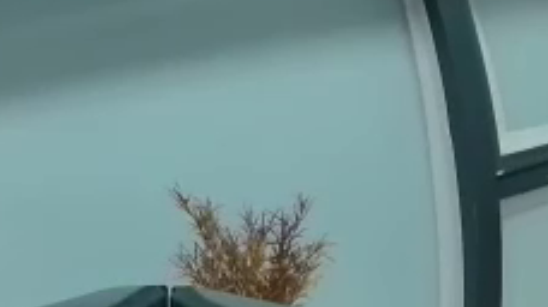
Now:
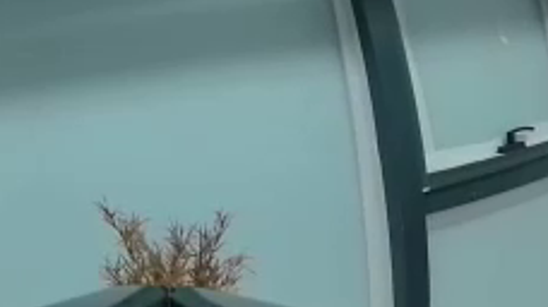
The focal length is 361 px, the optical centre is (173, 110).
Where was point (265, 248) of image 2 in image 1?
[346, 233]
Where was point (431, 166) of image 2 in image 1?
[504, 148]
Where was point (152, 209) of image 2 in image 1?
[225, 195]
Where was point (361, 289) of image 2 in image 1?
[431, 278]
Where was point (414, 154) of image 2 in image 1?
[487, 136]
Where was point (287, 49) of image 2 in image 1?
[352, 27]
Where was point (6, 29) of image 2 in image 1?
[63, 18]
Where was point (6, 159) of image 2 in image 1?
[68, 147]
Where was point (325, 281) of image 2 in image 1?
[395, 270]
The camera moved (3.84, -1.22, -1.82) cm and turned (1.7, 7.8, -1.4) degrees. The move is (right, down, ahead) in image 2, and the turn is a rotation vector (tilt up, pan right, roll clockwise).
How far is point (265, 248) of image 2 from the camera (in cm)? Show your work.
Match in image 1: (346, 233)
Lens distortion: too large to triangulate
Depth by eye ~ 90.0 cm
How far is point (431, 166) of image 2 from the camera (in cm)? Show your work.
Match in image 1: (504, 148)
Lens distortion: too large to triangulate
Depth by eye ~ 90.5 cm
